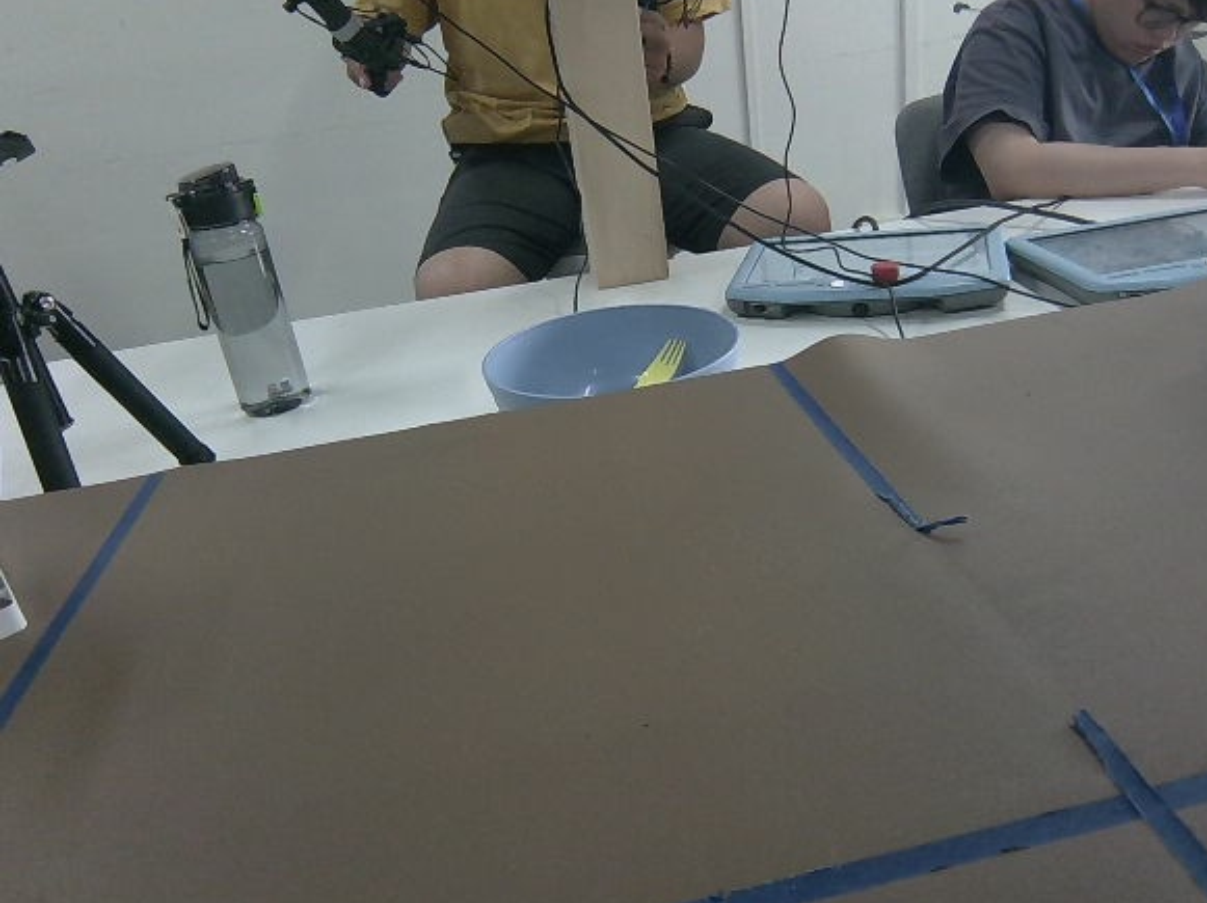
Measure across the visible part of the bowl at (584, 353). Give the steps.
True span ≈ 19.4 cm
Opposite edges: (485, 373), (734, 325)
Span in pixels = √((734 − 485)² + (373 − 325)²) = 254 px
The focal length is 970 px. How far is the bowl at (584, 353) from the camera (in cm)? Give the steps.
Distance = focal length × true span ÷ span in pixels = 970 × 19.4 ÷ 254 = 74.1 cm
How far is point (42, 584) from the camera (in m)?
0.494
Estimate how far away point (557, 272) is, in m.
1.394
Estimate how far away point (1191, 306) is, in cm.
65.2
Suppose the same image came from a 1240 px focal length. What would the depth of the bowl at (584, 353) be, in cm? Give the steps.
Distance = focal length × true span ÷ span in pixels = 1240 × 19.4 ÷ 254 = 94.7 cm
